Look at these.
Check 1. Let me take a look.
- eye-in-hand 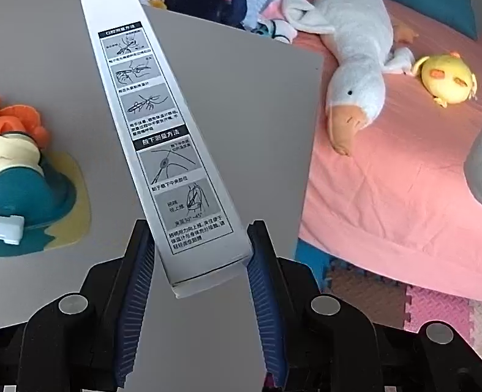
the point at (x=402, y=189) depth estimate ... 879 millimetres.
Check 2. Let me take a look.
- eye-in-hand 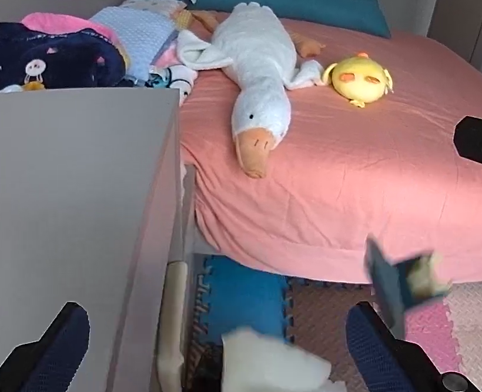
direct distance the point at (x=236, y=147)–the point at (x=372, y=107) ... 532 millimetres.
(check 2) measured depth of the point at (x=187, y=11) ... 1537 millimetres.
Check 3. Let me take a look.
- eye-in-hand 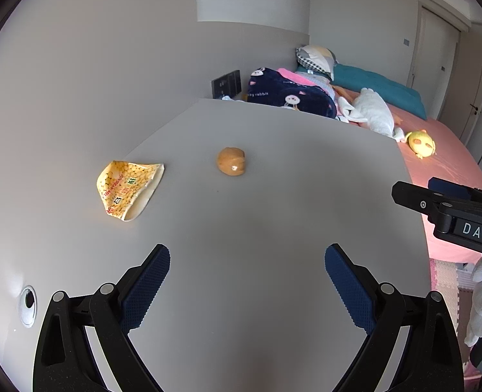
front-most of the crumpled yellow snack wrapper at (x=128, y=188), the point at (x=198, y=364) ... The point at (x=198, y=364).
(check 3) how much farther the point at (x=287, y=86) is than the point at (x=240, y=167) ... 314 millimetres.
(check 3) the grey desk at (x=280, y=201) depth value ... 232 millimetres.
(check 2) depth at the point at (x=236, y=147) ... 803 millimetres.
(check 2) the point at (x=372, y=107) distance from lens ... 1073 millimetres.
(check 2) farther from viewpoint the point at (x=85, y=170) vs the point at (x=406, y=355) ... The point at (x=85, y=170).
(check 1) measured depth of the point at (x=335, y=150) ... 780 millimetres.
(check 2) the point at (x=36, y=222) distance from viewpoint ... 246 millimetres.
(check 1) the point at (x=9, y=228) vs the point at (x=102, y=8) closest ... The point at (x=102, y=8).
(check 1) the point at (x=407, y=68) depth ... 1071 millimetres.
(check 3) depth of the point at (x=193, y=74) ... 410 millimetres.
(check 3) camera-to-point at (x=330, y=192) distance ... 240 millimetres.
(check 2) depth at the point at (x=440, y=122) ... 1088 millimetres.
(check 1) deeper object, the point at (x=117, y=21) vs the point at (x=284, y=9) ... The point at (x=284, y=9).
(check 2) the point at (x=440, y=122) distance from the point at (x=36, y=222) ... 1218 millimetres.
